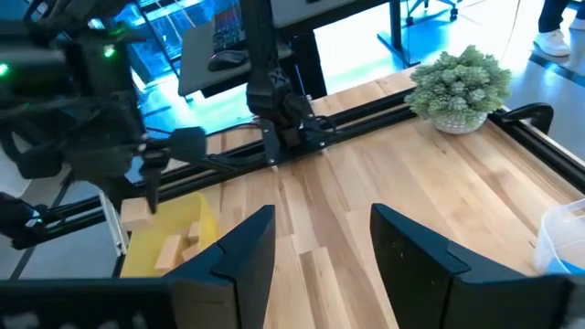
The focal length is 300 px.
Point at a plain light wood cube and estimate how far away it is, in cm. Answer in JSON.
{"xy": [134, 214], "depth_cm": 35.9}
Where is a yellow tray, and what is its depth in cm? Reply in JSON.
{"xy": [186, 209], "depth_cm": 52.1}
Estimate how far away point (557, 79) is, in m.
1.81
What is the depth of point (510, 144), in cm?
50.2
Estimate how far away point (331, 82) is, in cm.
244.8
